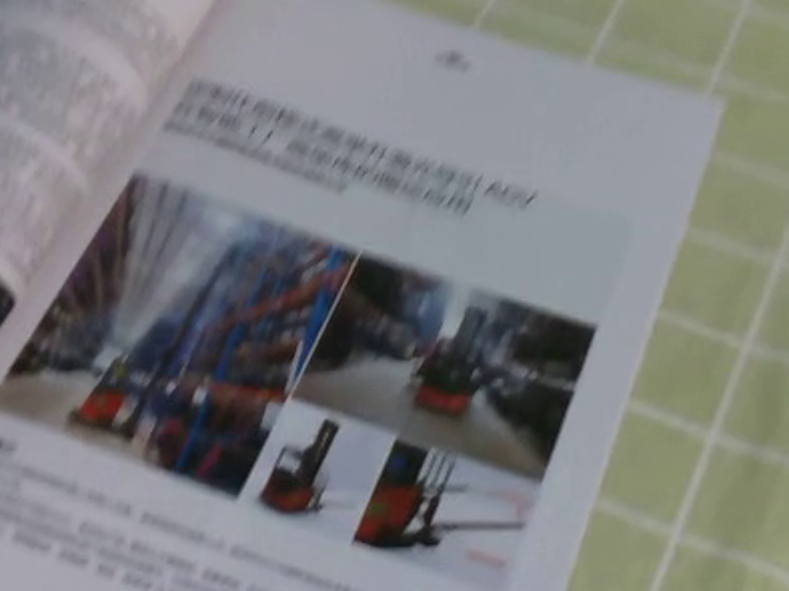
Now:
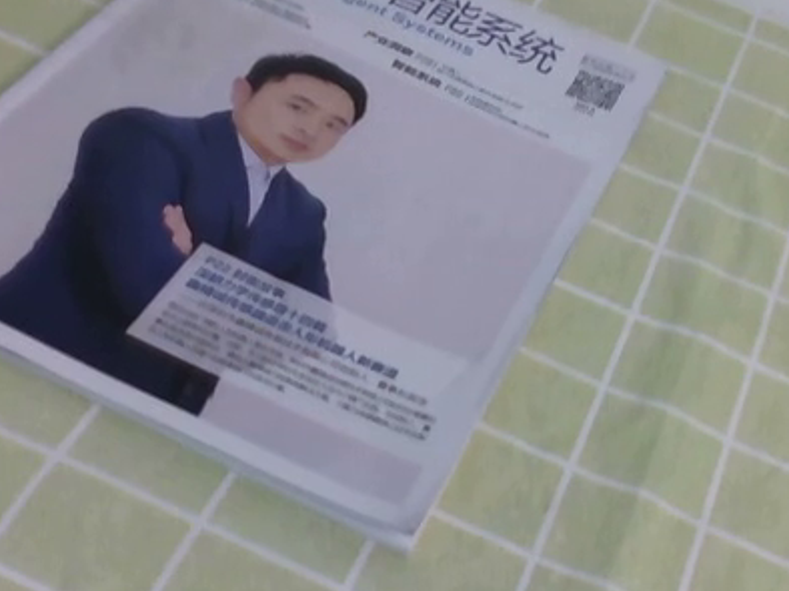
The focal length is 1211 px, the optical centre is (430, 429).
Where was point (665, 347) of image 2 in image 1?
[750, 478]
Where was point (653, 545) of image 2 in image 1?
out of view
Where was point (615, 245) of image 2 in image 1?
[697, 345]
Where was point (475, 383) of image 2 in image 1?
[530, 543]
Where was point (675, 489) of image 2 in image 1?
out of view
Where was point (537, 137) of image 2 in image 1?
[611, 212]
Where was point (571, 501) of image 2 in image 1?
out of view
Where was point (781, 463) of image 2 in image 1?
out of view
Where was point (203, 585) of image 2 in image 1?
out of view
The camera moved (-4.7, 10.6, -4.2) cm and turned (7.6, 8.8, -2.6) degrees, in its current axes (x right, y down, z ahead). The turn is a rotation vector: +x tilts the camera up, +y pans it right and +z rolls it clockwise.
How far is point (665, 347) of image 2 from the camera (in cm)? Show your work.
Same point in image 1: (750, 478)
Lens distortion: small
With the camera's turn undone = (750, 478) rotated by (-7.6, -8.8, 2.6) degrees = (554, 648)
Parallax in y = 648 − 347 = 301 px
Pixels from centre = 648 − 429 = 219 px
Depth = (focal length × move down − pixels from centre × move ahead) ÷ parallax = (1211 × 10.6 − 219 × (-4.2)) ÷ 301 = (12836.6 − (-919.8)) ÷ 301 = 13756.4 ÷ 301 = 45.7 cm
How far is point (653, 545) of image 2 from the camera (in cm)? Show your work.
Same point in image 1: out of view, so can't triangulate
Depth by eye ≈ 40.5 cm
